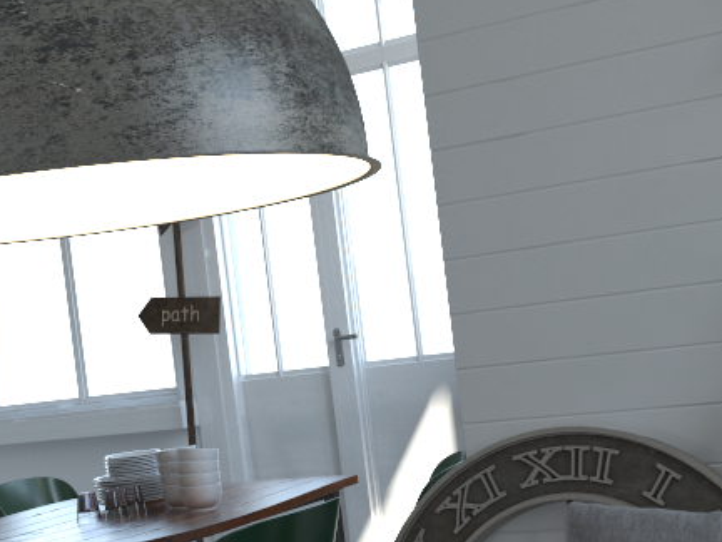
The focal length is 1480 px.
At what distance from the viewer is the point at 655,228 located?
3832mm

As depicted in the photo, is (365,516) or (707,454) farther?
(365,516)

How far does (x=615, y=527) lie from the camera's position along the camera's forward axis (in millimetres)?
3328

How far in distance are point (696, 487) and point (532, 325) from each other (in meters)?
0.60

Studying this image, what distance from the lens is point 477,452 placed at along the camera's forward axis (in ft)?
13.0

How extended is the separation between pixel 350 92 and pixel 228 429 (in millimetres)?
5889

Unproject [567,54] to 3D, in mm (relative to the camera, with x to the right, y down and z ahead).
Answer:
(517, -546, 3925)

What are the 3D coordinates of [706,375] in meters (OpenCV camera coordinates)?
(0.84, 0.26, 3.78)

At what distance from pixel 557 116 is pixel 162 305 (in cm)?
345

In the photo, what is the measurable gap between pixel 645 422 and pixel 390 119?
3.17m

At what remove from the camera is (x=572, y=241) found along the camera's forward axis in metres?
3.93

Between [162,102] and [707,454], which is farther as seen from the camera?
[707,454]

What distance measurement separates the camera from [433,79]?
161 inches

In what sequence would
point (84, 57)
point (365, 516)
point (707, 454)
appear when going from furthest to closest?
point (365, 516) > point (707, 454) > point (84, 57)

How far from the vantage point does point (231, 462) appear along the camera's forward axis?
7.12 m

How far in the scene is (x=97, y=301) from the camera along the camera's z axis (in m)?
7.52

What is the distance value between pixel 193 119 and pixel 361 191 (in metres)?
5.71

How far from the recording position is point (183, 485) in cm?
481

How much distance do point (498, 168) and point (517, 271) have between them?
277 millimetres

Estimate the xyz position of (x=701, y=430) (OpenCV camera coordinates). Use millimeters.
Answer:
(836, 399, 3788)

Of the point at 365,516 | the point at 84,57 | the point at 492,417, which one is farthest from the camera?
the point at 365,516

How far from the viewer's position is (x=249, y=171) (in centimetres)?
164

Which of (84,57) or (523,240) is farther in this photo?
(523,240)
